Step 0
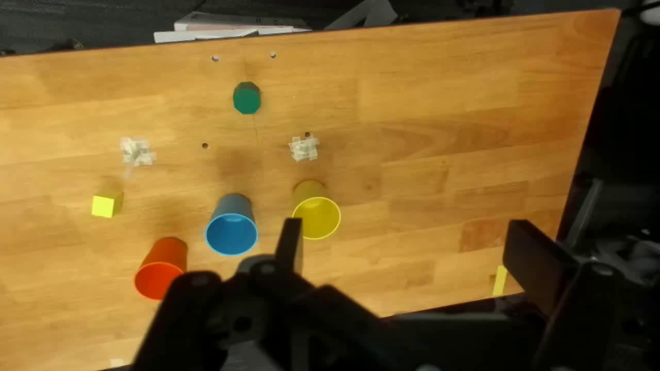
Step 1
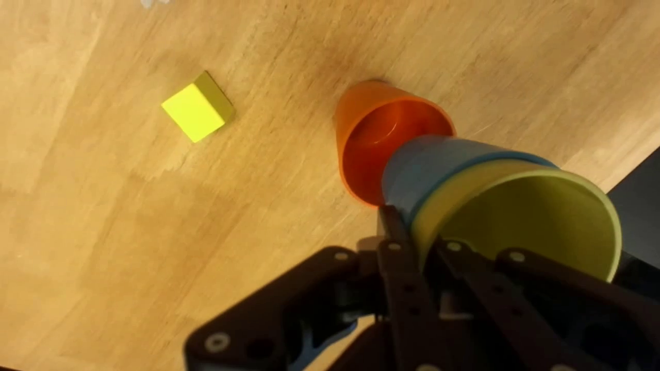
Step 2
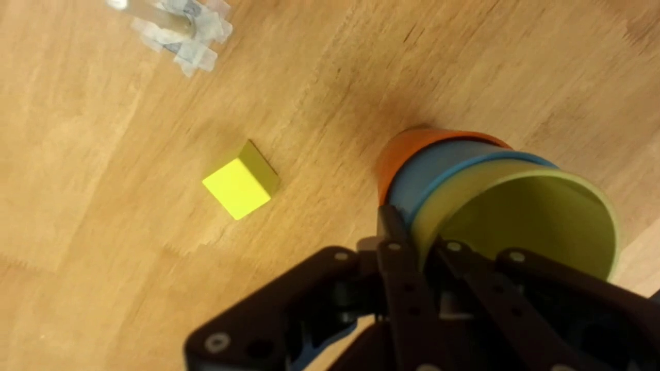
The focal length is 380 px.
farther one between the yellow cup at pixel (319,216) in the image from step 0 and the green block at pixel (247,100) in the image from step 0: The yellow cup
